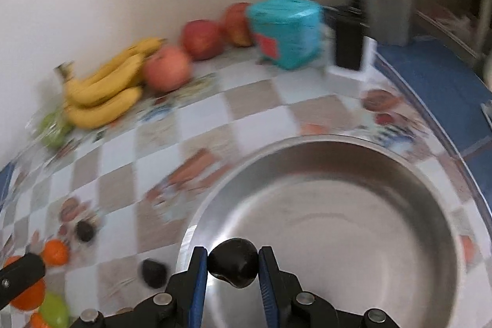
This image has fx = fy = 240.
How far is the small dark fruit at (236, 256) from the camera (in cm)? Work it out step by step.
True span ≈ 2.4 cm
Opposite edges: (224, 281), (245, 239)
Span in the image = √((245 − 224)² + (281 − 239)²) = 47 px
Depth = focal length × true span / span in the image = 240 × 2.4 / 47 = 12.3 cm
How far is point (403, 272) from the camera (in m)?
0.155
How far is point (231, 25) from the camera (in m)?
0.319
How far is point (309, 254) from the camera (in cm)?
19.0
